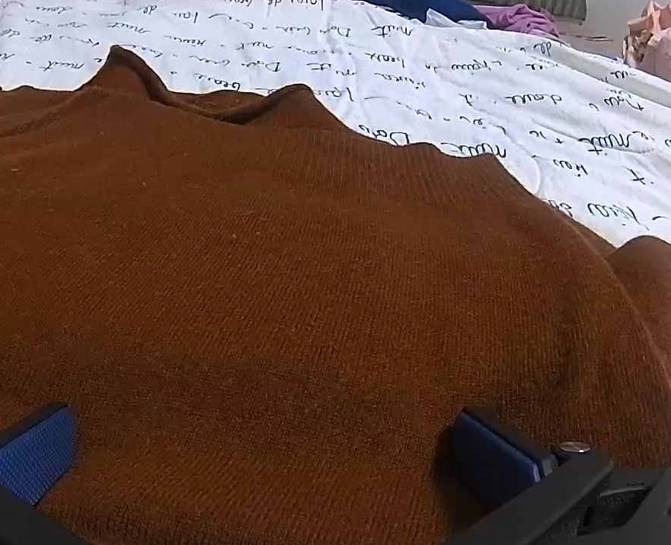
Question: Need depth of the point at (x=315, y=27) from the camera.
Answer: 0.558 m.

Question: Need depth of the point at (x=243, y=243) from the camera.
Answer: 0.200 m.

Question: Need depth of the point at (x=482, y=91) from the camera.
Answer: 0.472 m.

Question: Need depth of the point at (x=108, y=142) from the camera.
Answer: 0.262 m.

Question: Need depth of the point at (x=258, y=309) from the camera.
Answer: 0.169 m.

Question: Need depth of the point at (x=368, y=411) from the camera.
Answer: 0.145 m.

